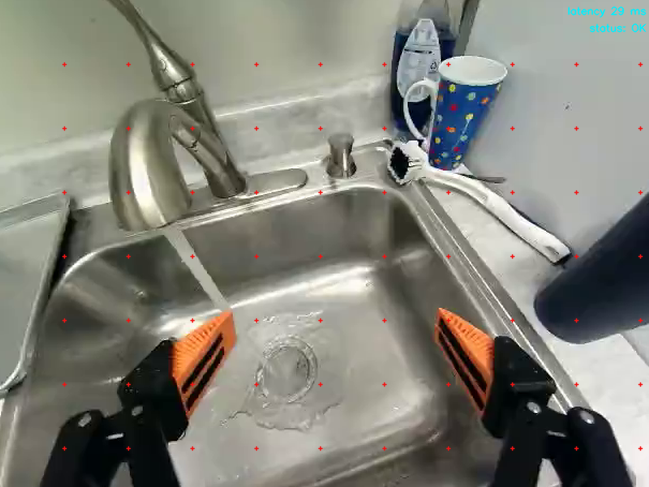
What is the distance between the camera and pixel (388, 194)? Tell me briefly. 16.9 inches, roughly.
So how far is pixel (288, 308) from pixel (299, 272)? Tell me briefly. Just about 3.0 inches.
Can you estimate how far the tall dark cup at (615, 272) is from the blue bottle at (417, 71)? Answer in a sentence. I get 14.3 inches.
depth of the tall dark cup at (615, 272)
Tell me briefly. 7.5 inches, roughly.
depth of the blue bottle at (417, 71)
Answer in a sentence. Its depth is about 15.6 inches.
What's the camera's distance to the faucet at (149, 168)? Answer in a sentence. That's 7.1 inches.
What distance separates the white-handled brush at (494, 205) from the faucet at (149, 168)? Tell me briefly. Best guess: 16.2 inches.
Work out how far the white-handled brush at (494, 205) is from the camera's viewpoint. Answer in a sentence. It's 14.5 inches away.
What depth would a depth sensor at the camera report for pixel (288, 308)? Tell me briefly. Maybe 20.7 inches.
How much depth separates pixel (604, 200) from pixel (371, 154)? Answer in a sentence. I'd say 8.9 inches.
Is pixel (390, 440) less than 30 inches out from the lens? Yes.
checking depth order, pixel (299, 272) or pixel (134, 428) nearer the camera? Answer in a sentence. Pixel (134, 428) is closer to the camera.
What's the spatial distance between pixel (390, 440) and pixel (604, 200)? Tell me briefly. About 16.6 inches apart.
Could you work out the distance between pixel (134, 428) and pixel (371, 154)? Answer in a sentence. My estimate is 19.1 inches.
